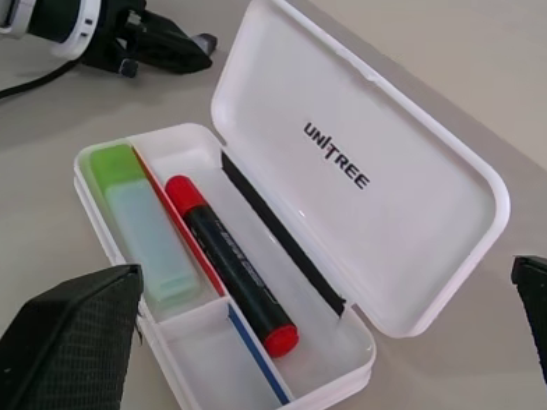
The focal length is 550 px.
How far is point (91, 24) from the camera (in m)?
0.360
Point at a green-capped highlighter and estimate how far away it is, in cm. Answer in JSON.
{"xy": [172, 282], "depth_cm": 26.5}
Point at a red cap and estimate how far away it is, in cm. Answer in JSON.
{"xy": [184, 195], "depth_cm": 30.2}
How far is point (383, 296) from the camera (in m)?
0.255
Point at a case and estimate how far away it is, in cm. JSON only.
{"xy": [348, 195], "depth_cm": 27.0}
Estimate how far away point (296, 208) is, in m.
0.301
